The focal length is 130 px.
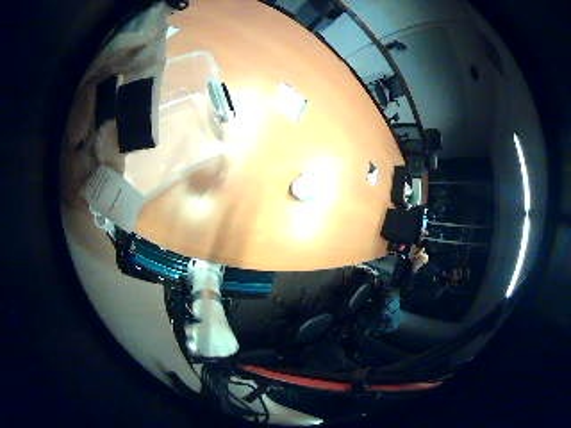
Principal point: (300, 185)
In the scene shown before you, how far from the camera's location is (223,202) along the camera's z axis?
39.9 cm

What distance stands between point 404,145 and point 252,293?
352.7 centimetres

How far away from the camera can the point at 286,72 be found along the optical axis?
51.6 cm

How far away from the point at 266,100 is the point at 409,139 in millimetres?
3484

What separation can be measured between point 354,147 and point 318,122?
315mm

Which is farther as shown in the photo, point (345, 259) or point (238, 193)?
point (345, 259)

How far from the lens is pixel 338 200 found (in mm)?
716

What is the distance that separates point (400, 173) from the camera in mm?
1176

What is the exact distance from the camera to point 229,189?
1.341ft

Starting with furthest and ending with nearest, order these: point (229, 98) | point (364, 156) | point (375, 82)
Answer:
point (375, 82), point (364, 156), point (229, 98)

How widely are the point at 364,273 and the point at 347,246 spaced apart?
2056 millimetres

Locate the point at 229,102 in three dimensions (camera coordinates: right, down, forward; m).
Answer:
(-0.188, -0.207, 0.287)

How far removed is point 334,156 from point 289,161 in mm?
275

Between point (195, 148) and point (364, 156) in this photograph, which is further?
point (364, 156)

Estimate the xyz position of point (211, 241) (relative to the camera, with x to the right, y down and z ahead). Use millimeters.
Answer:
(-303, 200, 370)

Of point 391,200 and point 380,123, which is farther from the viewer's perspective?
point 391,200

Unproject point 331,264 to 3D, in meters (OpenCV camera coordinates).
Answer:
(0.174, 0.490, 0.700)

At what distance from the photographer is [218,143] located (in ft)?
1.241

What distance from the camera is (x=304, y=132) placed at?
1.891 ft

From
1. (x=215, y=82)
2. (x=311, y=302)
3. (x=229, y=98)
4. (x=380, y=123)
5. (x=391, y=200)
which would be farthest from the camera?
(x=311, y=302)

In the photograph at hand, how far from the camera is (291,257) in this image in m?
0.549

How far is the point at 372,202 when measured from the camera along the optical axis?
952 millimetres

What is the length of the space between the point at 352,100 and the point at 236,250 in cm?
108.0
